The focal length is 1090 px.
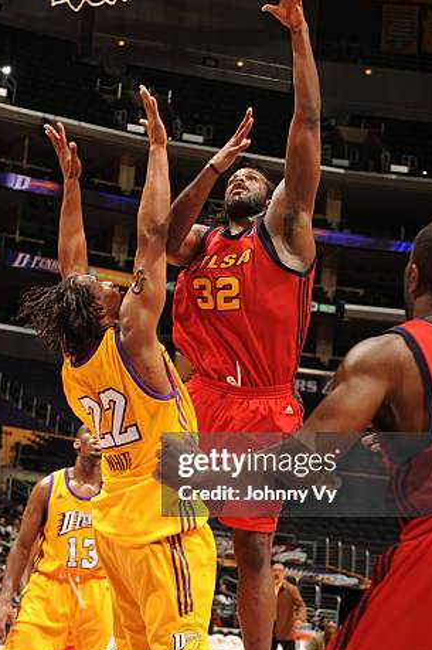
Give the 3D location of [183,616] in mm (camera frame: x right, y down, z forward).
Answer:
(-138, 1233, 4586)

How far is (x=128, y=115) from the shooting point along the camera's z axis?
96.1 feet

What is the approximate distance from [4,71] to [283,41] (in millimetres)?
8744

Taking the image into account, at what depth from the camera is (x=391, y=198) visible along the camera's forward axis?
31.9m

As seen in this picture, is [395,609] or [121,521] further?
[121,521]

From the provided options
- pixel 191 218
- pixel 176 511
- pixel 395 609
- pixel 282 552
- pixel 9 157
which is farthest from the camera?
pixel 9 157

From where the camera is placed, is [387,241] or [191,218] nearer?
[191,218]

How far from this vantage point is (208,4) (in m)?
32.0

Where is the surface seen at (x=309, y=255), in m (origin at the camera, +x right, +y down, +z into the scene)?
(0.50, -0.37, 5.84)

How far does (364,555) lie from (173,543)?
1846 cm

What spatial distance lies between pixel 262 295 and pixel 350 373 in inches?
97.8

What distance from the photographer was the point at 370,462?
3757 mm

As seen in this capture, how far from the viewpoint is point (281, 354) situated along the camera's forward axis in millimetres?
5839

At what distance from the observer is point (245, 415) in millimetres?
5731

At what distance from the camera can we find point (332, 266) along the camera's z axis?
31.5 m

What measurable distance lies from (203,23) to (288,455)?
98.3ft

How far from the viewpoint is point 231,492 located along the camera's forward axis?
4.09m

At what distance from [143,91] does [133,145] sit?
23595mm

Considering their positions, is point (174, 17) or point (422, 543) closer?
point (422, 543)

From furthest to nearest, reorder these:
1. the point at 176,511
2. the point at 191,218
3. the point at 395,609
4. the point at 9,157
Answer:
the point at 9,157, the point at 191,218, the point at 176,511, the point at 395,609

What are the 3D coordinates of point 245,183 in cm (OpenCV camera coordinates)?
(17, -80, 612)

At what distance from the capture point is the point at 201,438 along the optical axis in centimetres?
537

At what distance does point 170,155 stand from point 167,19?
505cm
